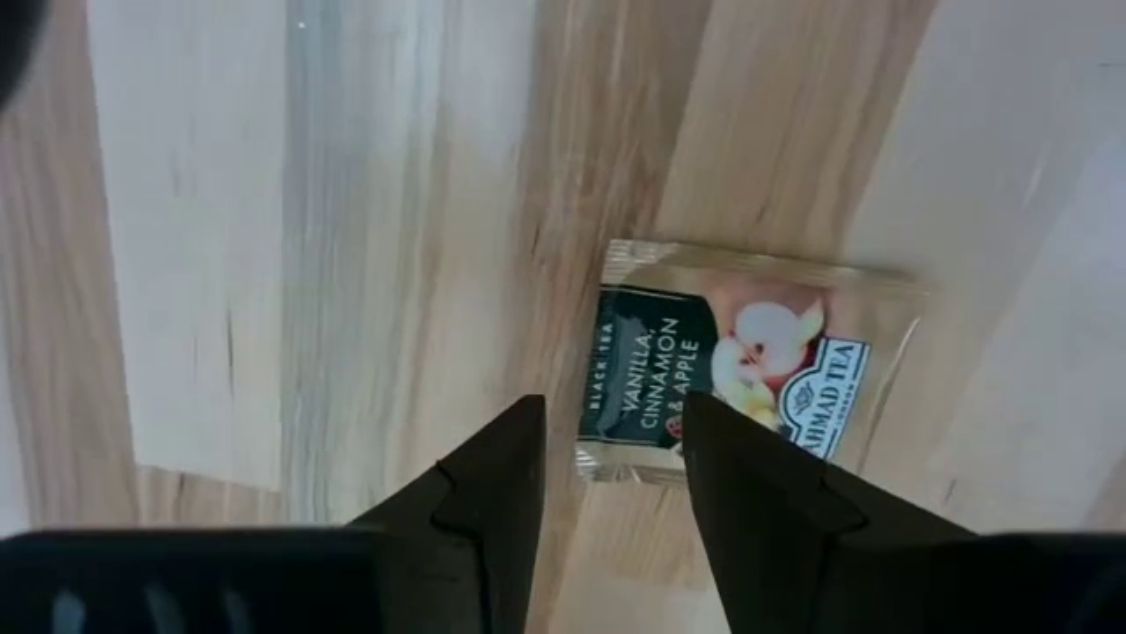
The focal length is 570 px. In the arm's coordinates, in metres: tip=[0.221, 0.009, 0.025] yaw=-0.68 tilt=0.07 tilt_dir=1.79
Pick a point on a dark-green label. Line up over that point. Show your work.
Dark-green label: at (655, 328)
Where the gripper would land: (614, 358)
Error right in the image ≈ 0.009 m
Error up in the image ≈ 0.008 m
Image right, in the arm's axes = (cos(yaw), sin(yaw)) = (cos(-0.68), sin(-0.68)) = (0.778, -0.629)
Image up, in the arm's axes = (-sin(yaw), cos(yaw)) = (0.629, 0.778)
Move = error right × image right + error up × image up = 0.009 × (0.778, -0.629) + 0.008 × (0.629, 0.778) = (0.012, 0.001) m
Target = tip + move = (0.221, 0.009) + (0.012, 0.001) = (0.233, 0.010) m
Length of the move = √(0.012² + 0.001²) = 0.012 m
Already lined up (within 0.02 m)? 0.012 < 0.02, so yes
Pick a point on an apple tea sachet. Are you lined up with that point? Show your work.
Apple tea sachet: at (767, 331)
Where the gripper would land: (614, 358)
Error right in the image ≈ 0.036 m
Error up in the image ≈ 0.008 m
Image right, in the arm's axes = (cos(yaw), sin(yaw)) = (cos(-0.68), sin(-0.68)) = (0.778, -0.629)
Image up, in the arm's axes = (-sin(yaw), cos(yaw)) = (0.629, 0.778)
Move = error right × image right + error up × image up = 0.036 × (0.778, -0.629) + 0.008 × (0.629, 0.778) = (0.033, -0.016) m
Target = tip + move = (0.221, 0.009) + (0.033, -0.016) = (0.254, -0.007) m
Length of the move = √(0.033² + (-0.016)²) = 0.037 m
Lined up (within 0.02 m)? 0.037 ≥ 0.02, so no
